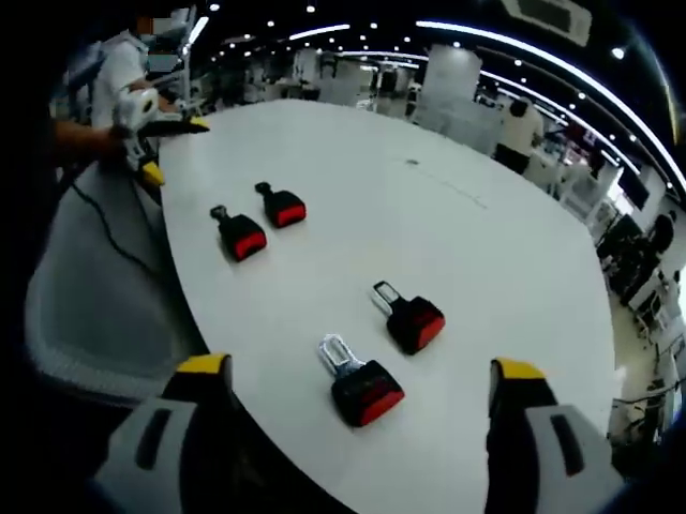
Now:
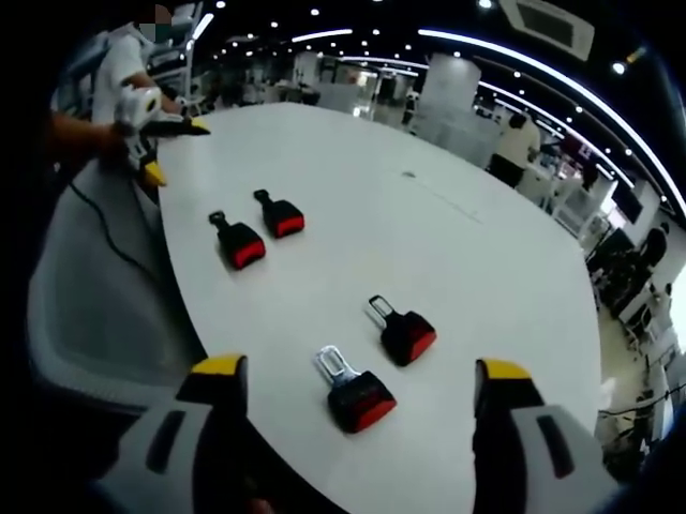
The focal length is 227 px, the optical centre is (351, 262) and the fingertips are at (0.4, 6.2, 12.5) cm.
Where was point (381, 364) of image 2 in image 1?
[387, 353]
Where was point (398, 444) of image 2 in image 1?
[406, 439]
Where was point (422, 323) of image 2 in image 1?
[430, 309]
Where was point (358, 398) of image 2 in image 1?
[363, 389]
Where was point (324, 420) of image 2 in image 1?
[328, 412]
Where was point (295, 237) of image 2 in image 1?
[296, 226]
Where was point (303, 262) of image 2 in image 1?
[305, 252]
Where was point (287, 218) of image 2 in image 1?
[288, 208]
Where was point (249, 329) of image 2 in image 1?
[249, 320]
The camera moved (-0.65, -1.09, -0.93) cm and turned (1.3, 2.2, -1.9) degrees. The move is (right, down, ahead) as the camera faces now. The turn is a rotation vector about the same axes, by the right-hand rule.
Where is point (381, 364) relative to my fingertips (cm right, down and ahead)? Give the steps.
Match in image 1: (387, 353)
Lens distortion: small
Corrected for the turn = (387, 353) rotated by (-1.3, -2.2, 1.9) degrees = (375, 360)
Shift in x = 375 - 381 = -6 px, too small to triangulate
Estimated depth ≈ 22.6 cm
Right of the camera ≈ 3.2 cm
Down from the camera ≈ 11.1 cm
From the fingertips = (right, down, depth) - fingertips = (3.2, 11.1, 22.6) - (0.4, 6.2, 12.5) = (2.8, 4.9, 10.1) cm
Is that point where the fingertips would close? no
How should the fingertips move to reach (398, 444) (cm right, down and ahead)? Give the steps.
Match in image 1: (406, 439)
Lens distortion: too large to triangulate
Estimated depth ≈ 16.3 cm
Right of the camera ≈ 4.5 cm
Down from the camera ≈ 17.8 cm
From the fingertips = (right, down, depth) - fingertips = (4.5, 17.8, 16.3) - (0.4, 6.2, 12.5) = (4.1, 11.6, 3.8) cm
Is that point where the fingertips would close? no
